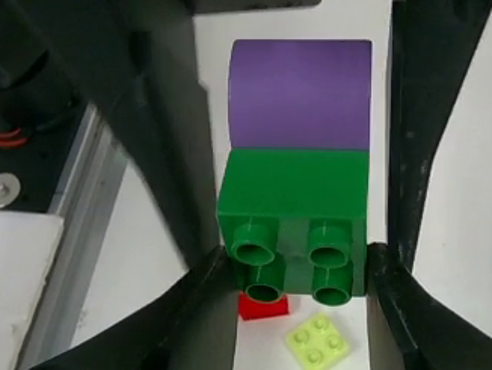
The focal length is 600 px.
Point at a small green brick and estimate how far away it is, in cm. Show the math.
Pixel: (293, 206)
Edges: (218, 223), (366, 228)
Size in pixels = √((366 − 218)² + (228 − 223)²) = 148 px
True size ≈ 3.1 cm
Depth = focal length × true size / size in pixels = 600 × 3.1 / 148 = 12.6 cm
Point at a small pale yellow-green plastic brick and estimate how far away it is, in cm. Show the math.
Pixel: (316, 343)
Edges: (301, 323), (332, 366)
Size in pixels = √((332 − 301)² + (366 − 323)²) = 53 px
True size ≈ 3.4 cm
Depth = focal length × true size / size in pixels = 600 × 3.4 / 53 = 38.5 cm
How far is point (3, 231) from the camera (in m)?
0.45
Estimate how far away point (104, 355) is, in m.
0.08
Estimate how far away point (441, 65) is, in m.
0.12
